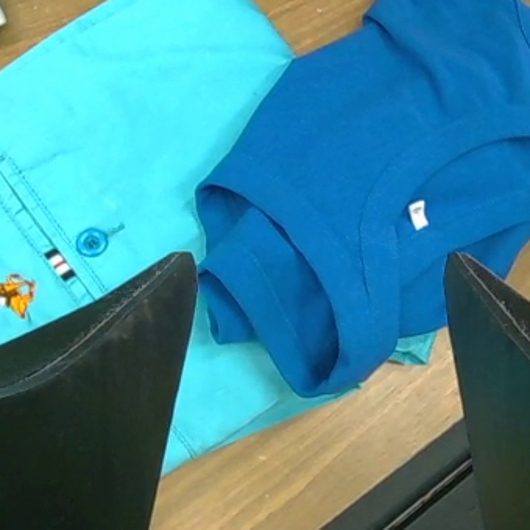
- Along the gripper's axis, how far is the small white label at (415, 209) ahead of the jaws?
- 14.6cm along the approach axis.
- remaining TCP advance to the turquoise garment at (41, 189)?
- Roughly 13.3cm.
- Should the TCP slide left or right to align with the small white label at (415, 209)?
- Right, as far as I can tell.
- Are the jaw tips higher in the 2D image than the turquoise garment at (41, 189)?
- No.
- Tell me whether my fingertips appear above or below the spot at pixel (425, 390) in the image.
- In the image, the fingertips are above the spot at pixel (425, 390).
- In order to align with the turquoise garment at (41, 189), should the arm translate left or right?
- It's left for the turquoise garment at (41, 189).
